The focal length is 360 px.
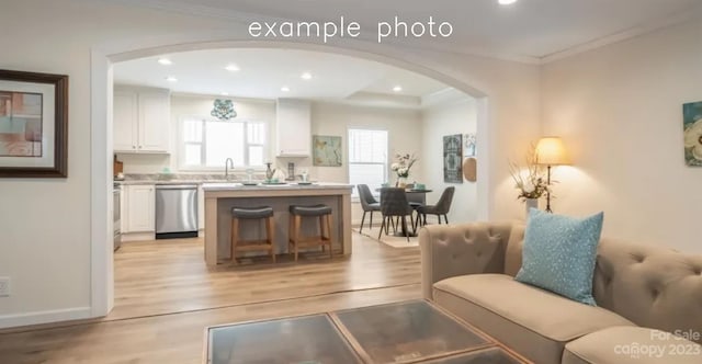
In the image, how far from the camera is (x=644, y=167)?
331 cm

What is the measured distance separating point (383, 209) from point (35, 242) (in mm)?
4210

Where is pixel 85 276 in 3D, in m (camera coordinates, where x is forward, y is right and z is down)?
(2.63, -1.95, 0.70)

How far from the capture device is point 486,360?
4.40ft

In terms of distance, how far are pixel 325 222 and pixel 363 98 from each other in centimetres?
337

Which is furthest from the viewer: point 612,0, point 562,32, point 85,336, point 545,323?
point 562,32

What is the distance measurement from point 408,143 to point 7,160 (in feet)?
21.8

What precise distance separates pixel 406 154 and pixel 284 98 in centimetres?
290

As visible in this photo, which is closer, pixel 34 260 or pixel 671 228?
pixel 34 260

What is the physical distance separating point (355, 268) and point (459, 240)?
188 centimetres

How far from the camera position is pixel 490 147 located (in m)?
4.00

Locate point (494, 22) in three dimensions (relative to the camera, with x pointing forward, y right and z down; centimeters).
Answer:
(322, 129, -143)

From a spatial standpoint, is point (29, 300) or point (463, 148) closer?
point (29, 300)

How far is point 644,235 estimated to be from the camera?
3.35m

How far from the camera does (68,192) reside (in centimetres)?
258

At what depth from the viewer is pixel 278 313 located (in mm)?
2734

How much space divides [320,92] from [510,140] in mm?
3379

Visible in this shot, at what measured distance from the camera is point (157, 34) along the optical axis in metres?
2.81

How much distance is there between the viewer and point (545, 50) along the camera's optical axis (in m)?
4.00

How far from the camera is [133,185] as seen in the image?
18.6 feet

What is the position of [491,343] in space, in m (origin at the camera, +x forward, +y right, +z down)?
(1.43, 0.56, 0.64)

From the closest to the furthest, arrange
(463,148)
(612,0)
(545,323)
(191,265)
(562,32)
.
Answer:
(545,323)
(612,0)
(562,32)
(191,265)
(463,148)
